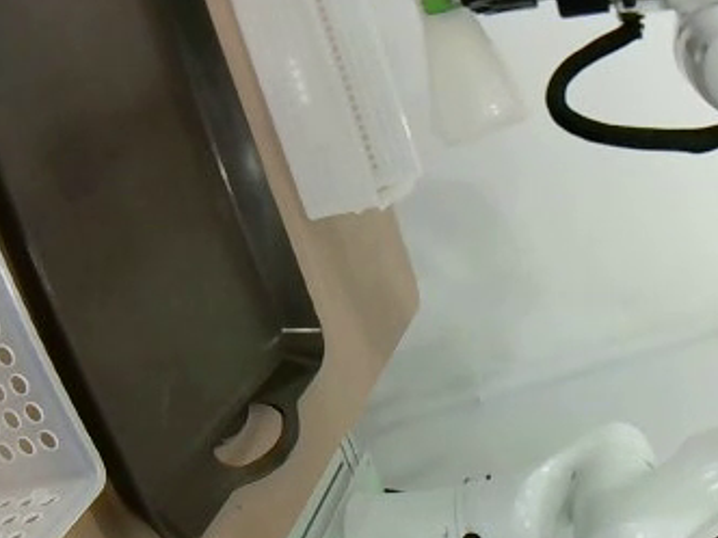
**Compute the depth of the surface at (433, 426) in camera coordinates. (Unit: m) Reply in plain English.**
The distance between the lens and the surface at (433, 426) is 1.837 m.

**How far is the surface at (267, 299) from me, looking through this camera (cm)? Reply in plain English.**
The camera sees the surface at (267, 299) at a depth of 61.3 cm.

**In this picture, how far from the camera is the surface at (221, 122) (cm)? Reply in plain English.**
The surface at (221, 122) is at a depth of 59.1 cm.

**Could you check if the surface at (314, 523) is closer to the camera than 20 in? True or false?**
false

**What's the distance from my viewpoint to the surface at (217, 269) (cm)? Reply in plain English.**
The camera sees the surface at (217, 269) at a depth of 55.3 cm.

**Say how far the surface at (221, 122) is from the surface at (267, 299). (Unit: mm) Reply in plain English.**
The Euclidean distance from the surface at (221, 122) to the surface at (267, 299) measures 142 mm.

